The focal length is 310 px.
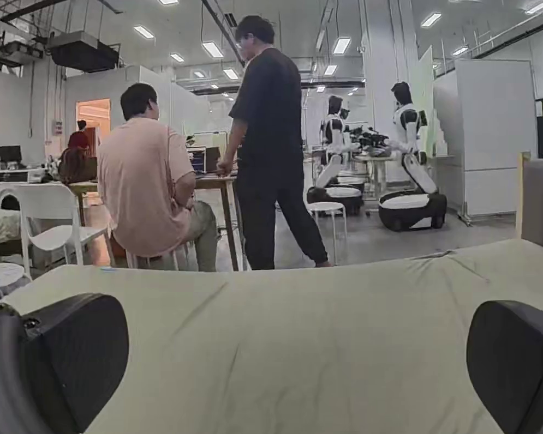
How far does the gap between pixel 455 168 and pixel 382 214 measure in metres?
1.044

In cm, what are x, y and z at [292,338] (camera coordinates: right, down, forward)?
(4.4, 29.3, 71.4)

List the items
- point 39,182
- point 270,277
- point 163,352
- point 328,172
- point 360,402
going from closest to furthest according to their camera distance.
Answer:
1. point 360,402
2. point 163,352
3. point 270,277
4. point 39,182
5. point 328,172

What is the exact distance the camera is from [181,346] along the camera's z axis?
691 millimetres

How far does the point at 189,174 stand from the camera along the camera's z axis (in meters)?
1.547

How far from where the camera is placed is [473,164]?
2.790 metres

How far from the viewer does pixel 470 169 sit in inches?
110.60

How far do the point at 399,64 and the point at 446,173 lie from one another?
10.281ft

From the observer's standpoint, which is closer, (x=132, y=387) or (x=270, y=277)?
(x=132, y=387)

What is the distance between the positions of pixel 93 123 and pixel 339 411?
7873 millimetres

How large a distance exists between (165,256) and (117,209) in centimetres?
40.1

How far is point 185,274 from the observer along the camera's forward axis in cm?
112.3

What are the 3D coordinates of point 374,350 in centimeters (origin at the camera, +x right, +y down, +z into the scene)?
(21.5, 30.1, 62.8)

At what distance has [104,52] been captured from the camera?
5.549 metres

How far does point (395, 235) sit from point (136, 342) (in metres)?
2.654

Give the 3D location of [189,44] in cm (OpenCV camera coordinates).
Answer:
(-236.4, -462.4, 744.8)

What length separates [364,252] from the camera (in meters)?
2.548

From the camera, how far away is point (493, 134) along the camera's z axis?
104.34 inches

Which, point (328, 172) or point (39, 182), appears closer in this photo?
point (39, 182)

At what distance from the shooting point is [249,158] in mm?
1726

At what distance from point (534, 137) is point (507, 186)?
65.8 cm

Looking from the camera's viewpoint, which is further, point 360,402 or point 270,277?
point 270,277

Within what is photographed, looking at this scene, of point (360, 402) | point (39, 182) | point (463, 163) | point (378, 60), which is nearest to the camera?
point (360, 402)
